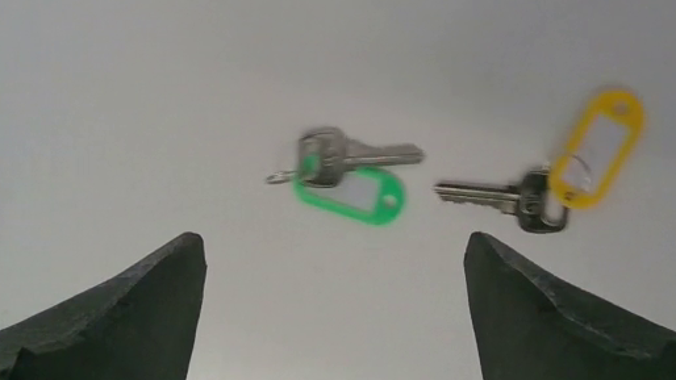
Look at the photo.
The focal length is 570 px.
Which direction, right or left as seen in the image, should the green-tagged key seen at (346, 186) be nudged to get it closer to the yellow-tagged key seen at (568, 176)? right
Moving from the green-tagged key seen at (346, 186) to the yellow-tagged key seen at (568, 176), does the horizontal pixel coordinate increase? yes
